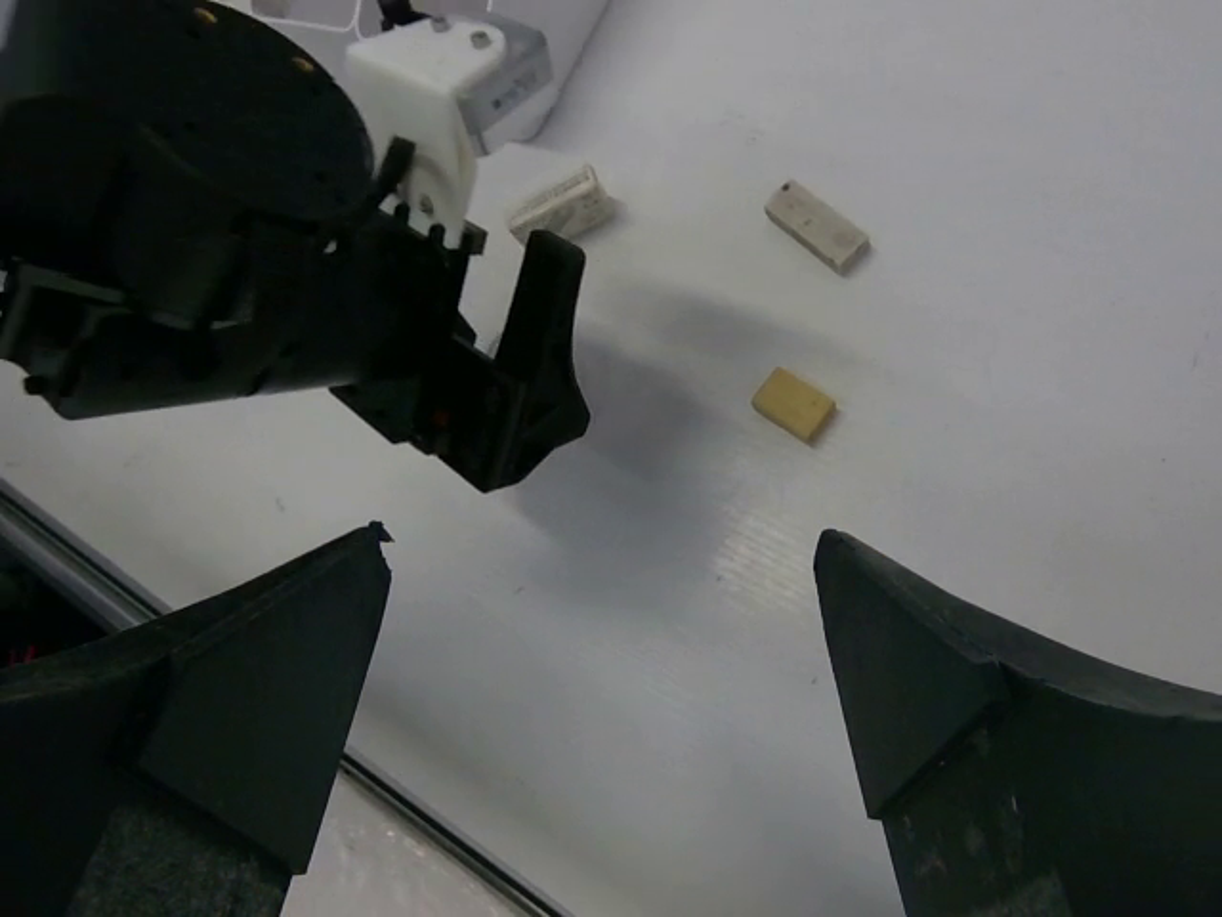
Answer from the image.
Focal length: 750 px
**Question:** Longest side of the small beige block at [795, 405] — how long? Answer in mm. Answer in a sentence.
**Answer:** The object referred to as the small beige block at [795, 405] is roughly 32 mm long.

**Question:** In the real world, how wide is the small beige block at [795, 405]? Answer in mm. Answer in a sentence.
**Answer:** A grasp on the small beige block at [795, 405] requires a jaw opening of about 22 mm.

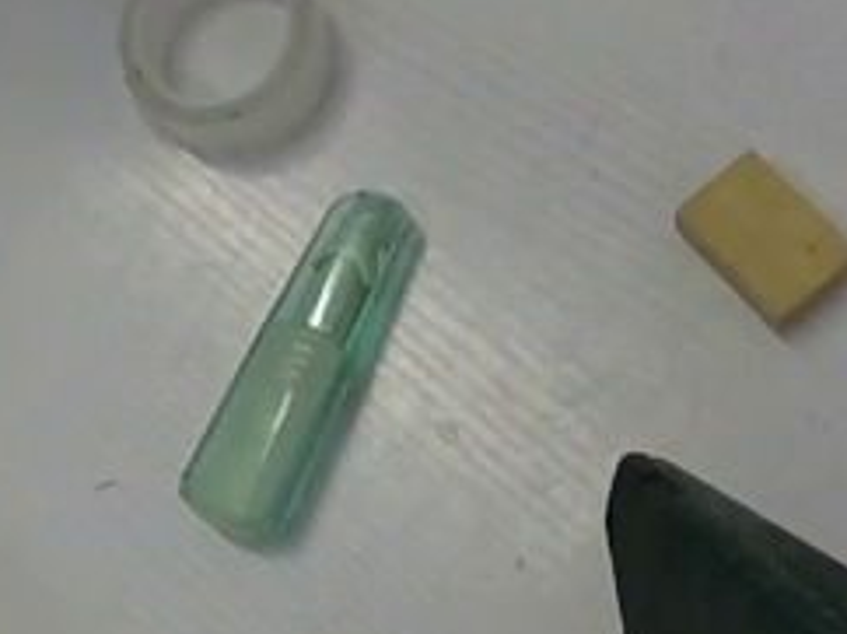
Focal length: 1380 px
**Question:** Longest side of the beige block at [782, 253] — how long? Answer in mm. Answer in a sentence.
**Answer:** The object referred to as the beige block at [782, 253] is roughly 33 mm long.

**Question:** In the real world, how wide is the beige block at [782, 253]? Answer in mm. Answer in a sentence.
**Answer:** A grasp on the beige block at [782, 253] requires a jaw opening of about 22 mm.

